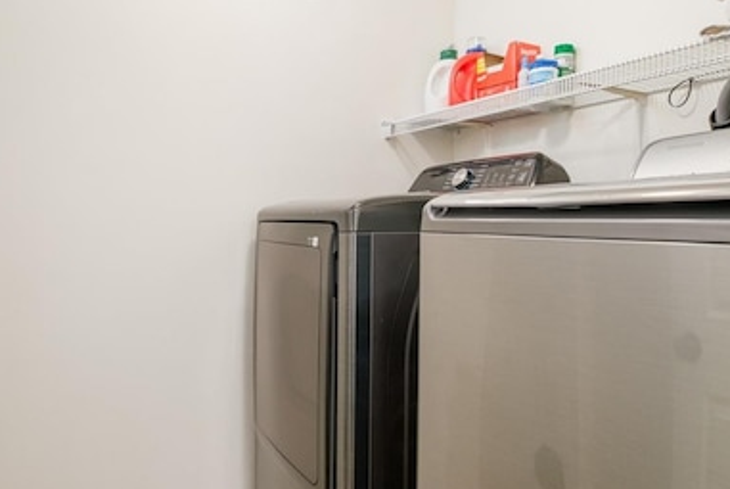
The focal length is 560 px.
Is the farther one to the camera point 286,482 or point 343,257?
point 286,482

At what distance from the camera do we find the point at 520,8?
215 centimetres

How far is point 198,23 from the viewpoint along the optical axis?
1.97 meters

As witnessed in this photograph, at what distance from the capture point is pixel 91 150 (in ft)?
5.99

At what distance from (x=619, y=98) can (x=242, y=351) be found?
5.20 ft

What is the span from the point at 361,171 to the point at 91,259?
107 cm

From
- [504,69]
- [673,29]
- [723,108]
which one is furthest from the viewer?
[504,69]

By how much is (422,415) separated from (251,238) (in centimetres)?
109

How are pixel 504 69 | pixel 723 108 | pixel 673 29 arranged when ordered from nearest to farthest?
pixel 723 108
pixel 673 29
pixel 504 69

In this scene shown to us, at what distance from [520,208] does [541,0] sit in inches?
56.5

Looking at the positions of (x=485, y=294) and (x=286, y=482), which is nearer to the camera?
(x=485, y=294)

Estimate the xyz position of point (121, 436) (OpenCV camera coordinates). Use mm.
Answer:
(-830, 648, 1911)

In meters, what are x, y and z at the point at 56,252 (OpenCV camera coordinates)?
(-1.00, 0.02, 1.79)

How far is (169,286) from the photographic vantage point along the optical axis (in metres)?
1.97

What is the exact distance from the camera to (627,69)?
1.54 metres

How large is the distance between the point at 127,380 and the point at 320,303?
0.84 metres

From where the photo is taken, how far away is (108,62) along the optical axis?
1836 mm

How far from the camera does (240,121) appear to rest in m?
2.06

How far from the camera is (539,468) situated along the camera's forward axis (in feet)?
3.00

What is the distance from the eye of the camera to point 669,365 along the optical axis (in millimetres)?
725

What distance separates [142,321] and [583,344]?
1551 mm

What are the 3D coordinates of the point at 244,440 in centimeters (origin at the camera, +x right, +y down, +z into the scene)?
(-45, 72, 211)

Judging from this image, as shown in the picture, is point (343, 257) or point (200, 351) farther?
point (200, 351)
